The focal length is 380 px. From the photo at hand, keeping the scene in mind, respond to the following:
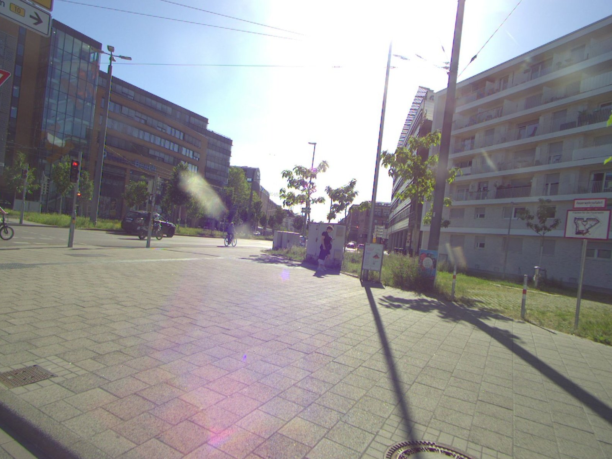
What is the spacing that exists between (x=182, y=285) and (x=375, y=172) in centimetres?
777

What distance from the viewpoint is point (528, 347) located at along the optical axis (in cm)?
594

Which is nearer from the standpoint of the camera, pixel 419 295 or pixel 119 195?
pixel 419 295

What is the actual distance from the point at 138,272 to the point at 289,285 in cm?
382

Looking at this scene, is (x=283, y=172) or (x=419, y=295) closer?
(x=419, y=295)

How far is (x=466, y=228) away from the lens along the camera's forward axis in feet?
143

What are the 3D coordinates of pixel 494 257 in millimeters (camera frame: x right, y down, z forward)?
(19628, 2794, 40392)

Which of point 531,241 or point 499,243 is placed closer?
point 531,241

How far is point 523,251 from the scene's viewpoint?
3748 centimetres

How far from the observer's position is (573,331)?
25.2 ft

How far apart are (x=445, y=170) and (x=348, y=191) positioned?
20339 millimetres

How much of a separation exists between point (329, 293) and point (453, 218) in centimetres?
4051

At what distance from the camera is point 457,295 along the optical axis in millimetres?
11601

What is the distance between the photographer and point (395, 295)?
33.5ft

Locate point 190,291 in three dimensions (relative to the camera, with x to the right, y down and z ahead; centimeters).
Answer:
(-231, 119, 740)

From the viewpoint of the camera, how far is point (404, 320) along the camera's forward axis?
6.92 metres

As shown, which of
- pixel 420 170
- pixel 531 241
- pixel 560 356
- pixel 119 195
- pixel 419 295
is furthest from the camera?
pixel 119 195

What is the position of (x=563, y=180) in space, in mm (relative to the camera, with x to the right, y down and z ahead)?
(22464, -4086, 34417)

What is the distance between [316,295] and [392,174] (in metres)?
8.17

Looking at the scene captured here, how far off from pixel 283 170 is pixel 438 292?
14.4 m

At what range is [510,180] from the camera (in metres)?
39.9

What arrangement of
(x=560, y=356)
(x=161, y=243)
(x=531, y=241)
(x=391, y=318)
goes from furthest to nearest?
1. (x=531, y=241)
2. (x=161, y=243)
3. (x=391, y=318)
4. (x=560, y=356)

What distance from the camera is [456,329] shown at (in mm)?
6780
